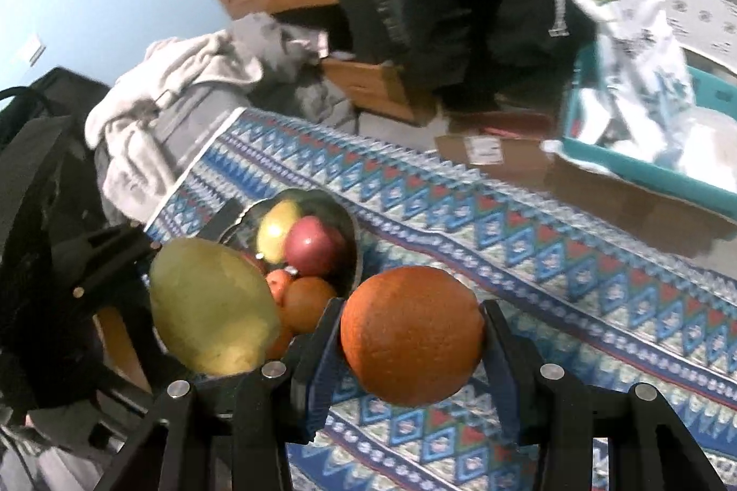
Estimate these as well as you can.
<question>If this image were projected onto a thin translucent screen, which side of the yellow-green fruit at pixel (216,319) would the large orange at pixel (412,327) seem to be on, left or right, to someone standing behind the screen?</question>
<answer>left</answer>
<question>If a robot mixed up left and right and fetched what it thought was the left one of the yellow-green fruit at pixel (216,319) and the large orange at pixel (412,327) in this image, which would it bring, the large orange at pixel (412,327) or the yellow-green fruit at pixel (216,319)?</question>
<answer>the large orange</answer>
